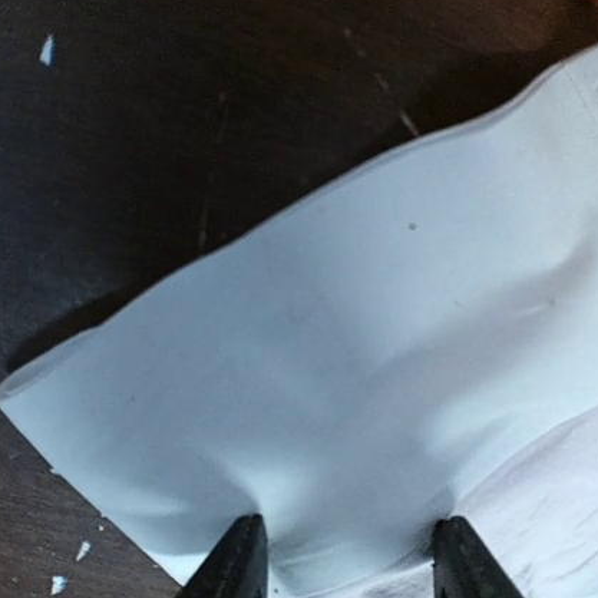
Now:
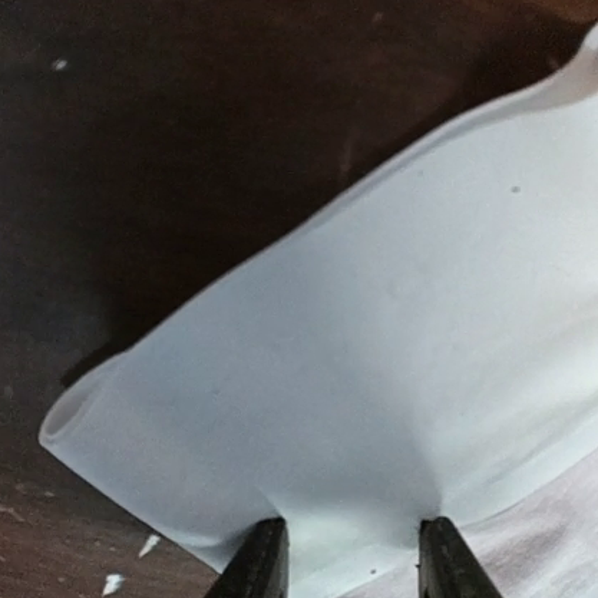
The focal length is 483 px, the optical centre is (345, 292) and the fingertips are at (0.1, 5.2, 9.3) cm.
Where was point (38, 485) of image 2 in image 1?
out of view
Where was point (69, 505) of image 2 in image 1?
[13, 515]
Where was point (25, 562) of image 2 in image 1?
out of view
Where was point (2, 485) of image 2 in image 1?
out of view
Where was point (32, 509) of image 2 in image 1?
out of view
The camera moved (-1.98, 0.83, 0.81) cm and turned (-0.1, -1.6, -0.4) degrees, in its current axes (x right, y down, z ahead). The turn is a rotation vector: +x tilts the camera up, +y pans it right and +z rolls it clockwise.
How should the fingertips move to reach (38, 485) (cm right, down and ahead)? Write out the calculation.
Same point in image 1: out of view, so can't triangulate
Depth by eye ≈ 7.9 cm
Right of the camera ≈ -6.3 cm
Down from the camera ≈ 3.9 cm
From the fingertips = (right, down, depth) - fingertips = (-6.3, 3.9, 7.9) - (0.1, 5.2, 9.3) = (-6.4, -1.3, -1.4) cm
Is that point where the fingertips would close? no
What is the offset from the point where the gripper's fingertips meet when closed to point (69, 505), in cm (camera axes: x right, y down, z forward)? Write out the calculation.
Same point in image 1: (13, 515)
Lens distortion: too large to triangulate
Depth by eye ≈ 8.3 cm
Right of the camera ≈ -5.8 cm
Down from the camera ≈ 4.4 cm
From the fingertips = (right, down, depth) - fingertips = (-5.8, 4.4, 8.3) - (0.1, 5.2, 9.3) = (-5.9, -0.8, -1.0) cm
Is that point where the fingertips would close? no
